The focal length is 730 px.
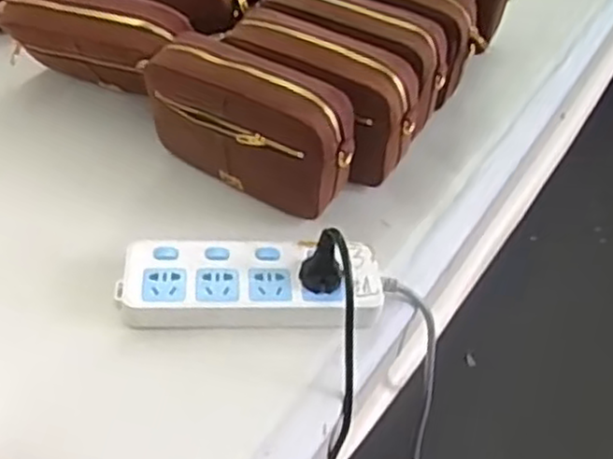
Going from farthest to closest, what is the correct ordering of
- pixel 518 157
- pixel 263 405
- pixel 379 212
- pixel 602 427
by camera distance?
pixel 602 427, pixel 518 157, pixel 379 212, pixel 263 405

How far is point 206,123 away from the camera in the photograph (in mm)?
628

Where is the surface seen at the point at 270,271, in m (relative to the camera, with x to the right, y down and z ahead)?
(-0.029, 0.034, 0.584)

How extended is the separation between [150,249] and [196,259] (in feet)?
0.124

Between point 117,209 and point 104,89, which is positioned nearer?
point 117,209

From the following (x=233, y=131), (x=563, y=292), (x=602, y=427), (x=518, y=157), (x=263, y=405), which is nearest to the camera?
(x=263, y=405)

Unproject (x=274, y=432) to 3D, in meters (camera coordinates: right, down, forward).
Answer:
(-0.023, 0.144, 0.520)

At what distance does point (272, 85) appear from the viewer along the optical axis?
24.10 inches

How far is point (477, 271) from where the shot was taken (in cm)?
77.7

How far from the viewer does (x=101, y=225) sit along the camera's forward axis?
2.223ft

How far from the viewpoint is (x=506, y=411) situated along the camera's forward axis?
1.355 metres

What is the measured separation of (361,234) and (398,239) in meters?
0.034

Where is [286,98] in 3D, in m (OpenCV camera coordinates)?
(-0.017, -0.108, 0.605)

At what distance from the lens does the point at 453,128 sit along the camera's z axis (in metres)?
0.782

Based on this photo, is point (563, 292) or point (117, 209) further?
point (563, 292)

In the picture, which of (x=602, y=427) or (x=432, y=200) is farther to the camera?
(x=602, y=427)

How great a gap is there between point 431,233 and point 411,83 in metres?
0.136

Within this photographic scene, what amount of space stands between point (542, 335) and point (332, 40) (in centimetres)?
99.8

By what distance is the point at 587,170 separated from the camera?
64.91 inches

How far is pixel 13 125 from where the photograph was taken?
742 millimetres

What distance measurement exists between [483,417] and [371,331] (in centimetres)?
85.1

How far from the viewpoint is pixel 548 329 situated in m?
1.464

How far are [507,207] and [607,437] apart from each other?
675 mm
